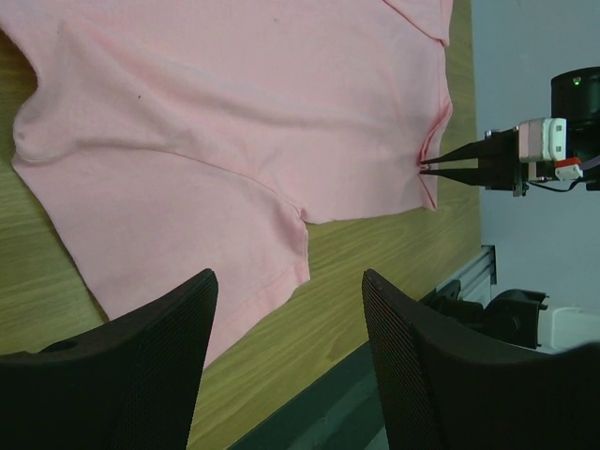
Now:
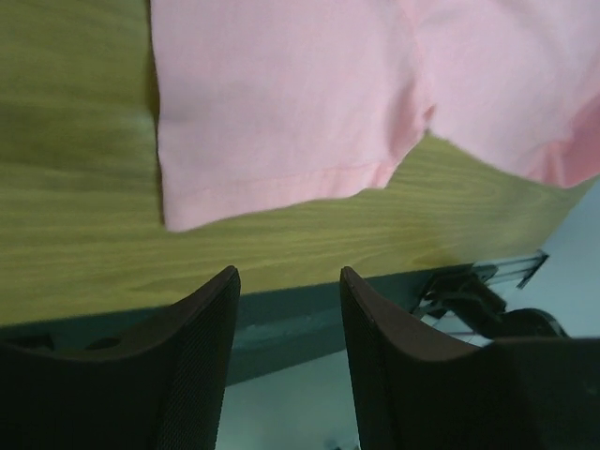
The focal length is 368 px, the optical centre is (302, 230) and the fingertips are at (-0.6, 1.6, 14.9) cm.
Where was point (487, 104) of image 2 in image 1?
[343, 183]
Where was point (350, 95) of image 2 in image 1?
[239, 237]
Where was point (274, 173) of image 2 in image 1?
[218, 319]
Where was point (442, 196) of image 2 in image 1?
[363, 256]
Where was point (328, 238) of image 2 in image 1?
[294, 341]
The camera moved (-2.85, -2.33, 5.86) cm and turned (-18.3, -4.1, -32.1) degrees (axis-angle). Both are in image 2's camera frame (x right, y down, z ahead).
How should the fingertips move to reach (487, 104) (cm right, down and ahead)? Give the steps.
Same point in image 1: (343, 183)
Lens distortion: small
Without the rotation = (343, 183) rotated by (18.3, 4.1, 32.1) degrees = (428, 100)
Disparity in x = 428 - 487 = -59 px
Pixels from centre = 428 - 302 = 126 px
Depth = (focal length * move right - pixels from centre * move ahead) / disparity = (368 * (-2.85) - 126 * 5.86) / (-59) = (-1048.8 - 738.36) / (-59) = -1787.16 / (-59) = 30.3 cm
Right of the camera = (x - centre x) * depth / focal length = (487 - 302) * 30.3 / 368 = 15.2 cm
Down from the camera = (y - centre y) * depth / focal length = (104 - 230) * 30.3 / 368 = -10.4 cm
Offset = (right, down, depth) - fingertips = (15.2, -10.4, 30.3) - (-0.6, 1.6, 14.9) = (15.8, -12.0, 15.4) cm
Between the fingers? no
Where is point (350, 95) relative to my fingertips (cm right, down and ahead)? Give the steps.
Same point in image 1: (239, 237)
Lens distortion: small
Without the rotation = (239, 237) rotated by (18.3, 4.1, 32.1) degrees = (301, 93)
Disparity in x = 301 - 350 = -49 px
Pixels from centre = 301 - 302 = -1 px
Depth = (focal length * move right - pixels from centre * move ahead) / disparity = (368 * (-2.85) - (-1) * 5.86) / (-49) = (-1048.8 - (-5.86)) / (-49) = -1042.94 / (-49) = 21.3 cm
Right of the camera = (x - centre x) * depth / focal length = (350 - 302) * 21.3 / 368 = 2.8 cm
Down from the camera = (y - centre y) * depth / focal length = (95 - 230) * 21.3 / 368 = -7.8 cm
Offset = (right, down, depth) - fingertips = (2.8, -7.8, 21.3) - (-0.6, 1.6, 14.9) = (3.4, -9.4, 6.4) cm
Between the fingers? no
